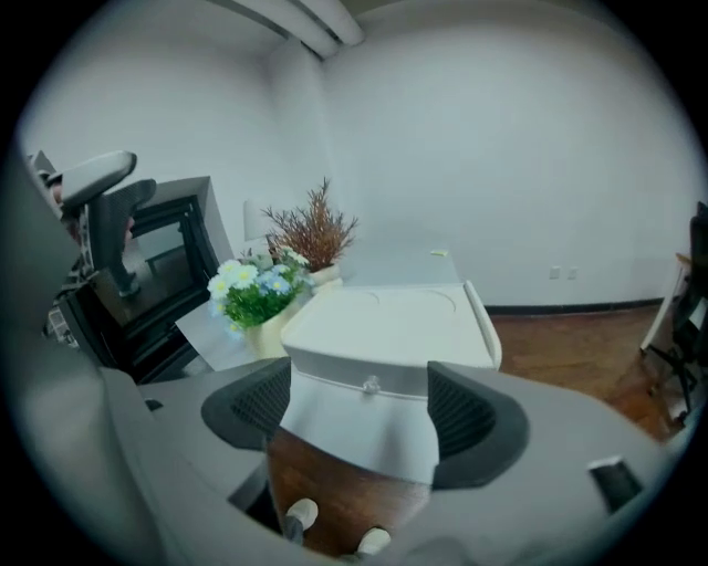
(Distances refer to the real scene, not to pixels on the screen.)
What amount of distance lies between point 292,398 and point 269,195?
1.161m

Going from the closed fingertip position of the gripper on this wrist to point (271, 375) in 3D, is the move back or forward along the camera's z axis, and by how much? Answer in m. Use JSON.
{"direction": "back", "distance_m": 0.039}

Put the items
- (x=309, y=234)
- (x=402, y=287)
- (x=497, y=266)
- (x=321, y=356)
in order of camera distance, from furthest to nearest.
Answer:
(x=497, y=266) → (x=309, y=234) → (x=402, y=287) → (x=321, y=356)

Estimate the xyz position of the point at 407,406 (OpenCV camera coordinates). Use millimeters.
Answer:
(56, 137, 152)

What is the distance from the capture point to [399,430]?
0.130 meters

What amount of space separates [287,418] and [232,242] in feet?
3.027

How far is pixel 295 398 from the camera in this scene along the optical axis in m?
0.187

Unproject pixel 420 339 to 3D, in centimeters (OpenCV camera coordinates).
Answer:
(6.6, 6.0, 15.7)

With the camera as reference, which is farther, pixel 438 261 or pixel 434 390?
pixel 438 261

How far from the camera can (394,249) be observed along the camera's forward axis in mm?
760

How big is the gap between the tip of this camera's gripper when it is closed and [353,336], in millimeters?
78

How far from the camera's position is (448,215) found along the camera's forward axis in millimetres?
987

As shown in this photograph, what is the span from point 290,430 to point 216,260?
3.856 feet

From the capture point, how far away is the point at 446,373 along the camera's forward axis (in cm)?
6.8

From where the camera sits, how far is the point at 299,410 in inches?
6.69

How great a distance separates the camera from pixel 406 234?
117.5cm

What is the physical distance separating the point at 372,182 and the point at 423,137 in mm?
460

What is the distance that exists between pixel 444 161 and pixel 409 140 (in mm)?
259

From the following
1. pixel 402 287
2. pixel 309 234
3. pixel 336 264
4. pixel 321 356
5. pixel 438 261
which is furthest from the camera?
pixel 438 261

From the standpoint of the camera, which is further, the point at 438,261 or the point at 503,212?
the point at 503,212

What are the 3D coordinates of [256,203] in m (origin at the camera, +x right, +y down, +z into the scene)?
(-0.406, -0.314, 0.586)

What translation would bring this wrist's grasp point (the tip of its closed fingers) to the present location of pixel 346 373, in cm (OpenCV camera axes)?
(-0.3, 5.3, 6.9)

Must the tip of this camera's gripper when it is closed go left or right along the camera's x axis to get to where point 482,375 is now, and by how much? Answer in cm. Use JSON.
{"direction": "right", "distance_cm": 6.1}

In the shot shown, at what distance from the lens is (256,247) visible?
0.897 metres

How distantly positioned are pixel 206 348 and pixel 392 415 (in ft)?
1.450

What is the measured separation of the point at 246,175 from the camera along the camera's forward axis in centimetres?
79.5

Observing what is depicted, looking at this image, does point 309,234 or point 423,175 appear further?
point 423,175
